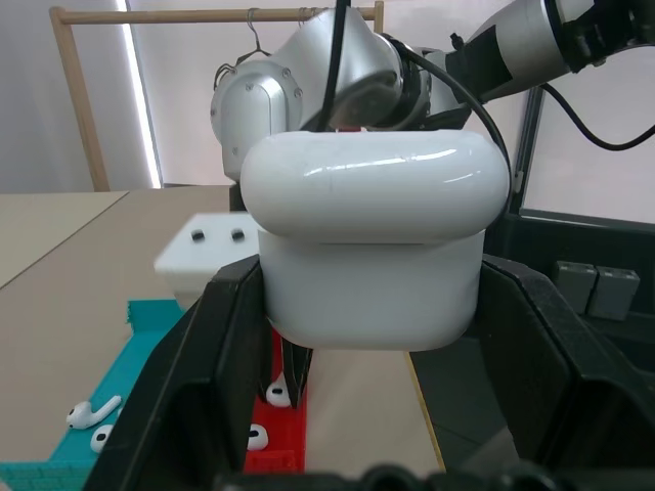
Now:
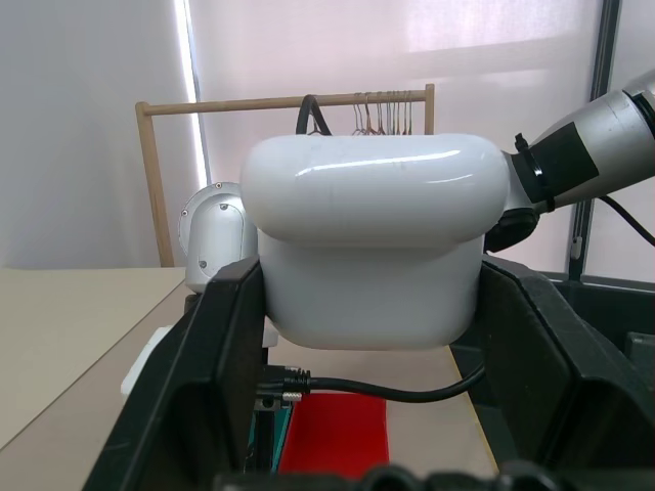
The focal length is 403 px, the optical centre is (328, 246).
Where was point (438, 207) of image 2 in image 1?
moved
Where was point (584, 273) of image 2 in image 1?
[523, 206]
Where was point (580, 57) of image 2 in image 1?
out of view
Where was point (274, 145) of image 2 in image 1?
on the gripper
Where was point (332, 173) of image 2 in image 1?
moved
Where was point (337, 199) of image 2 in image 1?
moved
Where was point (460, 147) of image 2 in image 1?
on the gripper
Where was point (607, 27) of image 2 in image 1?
out of view
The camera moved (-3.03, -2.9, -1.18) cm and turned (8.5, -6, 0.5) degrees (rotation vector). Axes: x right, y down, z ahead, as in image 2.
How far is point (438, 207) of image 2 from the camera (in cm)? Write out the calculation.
Match in image 1: it moved, so can't triangulate
Depth by eye: about 7.3 cm
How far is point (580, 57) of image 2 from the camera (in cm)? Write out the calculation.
Match in image 1: out of view, so can't triangulate
Depth by eye: about 97.8 cm
